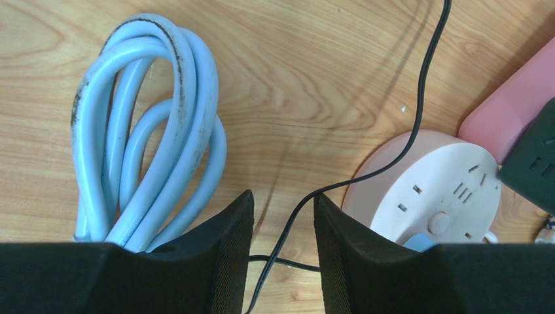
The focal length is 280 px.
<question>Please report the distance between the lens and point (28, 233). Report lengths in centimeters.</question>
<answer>roughly 12.3 cm</answer>
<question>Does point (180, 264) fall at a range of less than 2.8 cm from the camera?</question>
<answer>no</answer>
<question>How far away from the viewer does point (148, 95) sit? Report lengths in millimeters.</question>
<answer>roughly 120 mm</answer>
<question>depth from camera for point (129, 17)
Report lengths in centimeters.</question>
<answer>roughly 10.9 cm</answer>
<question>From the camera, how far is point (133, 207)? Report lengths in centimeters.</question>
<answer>roughly 10.3 cm</answer>
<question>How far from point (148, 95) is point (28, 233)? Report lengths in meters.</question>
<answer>roughly 0.081 m</answer>
